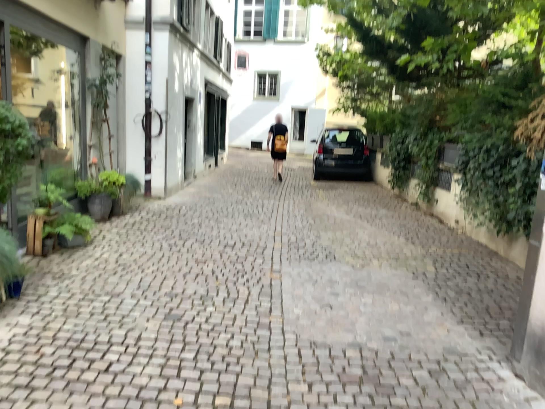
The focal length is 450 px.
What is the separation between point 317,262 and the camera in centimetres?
490

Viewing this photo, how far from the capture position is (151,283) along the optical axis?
392 cm

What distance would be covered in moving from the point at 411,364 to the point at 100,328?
2035mm

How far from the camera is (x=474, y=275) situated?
4.76 meters

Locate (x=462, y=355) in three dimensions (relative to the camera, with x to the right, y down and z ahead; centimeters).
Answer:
(126, 98, 294)

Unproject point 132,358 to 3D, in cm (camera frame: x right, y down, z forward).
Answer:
(-81, 91, 268)

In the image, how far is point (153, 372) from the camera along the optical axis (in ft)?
8.37

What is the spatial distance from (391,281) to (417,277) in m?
0.36

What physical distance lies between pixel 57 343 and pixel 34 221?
194cm

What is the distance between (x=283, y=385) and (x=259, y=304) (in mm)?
1157

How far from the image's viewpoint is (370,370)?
2.73 meters

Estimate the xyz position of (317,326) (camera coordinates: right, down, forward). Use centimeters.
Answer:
(36, 89, 332)

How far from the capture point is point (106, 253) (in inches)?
183

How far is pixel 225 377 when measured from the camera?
257 cm

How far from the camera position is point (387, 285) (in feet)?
14.0

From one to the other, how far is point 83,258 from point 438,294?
3.40 meters

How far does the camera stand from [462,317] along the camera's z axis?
141 inches
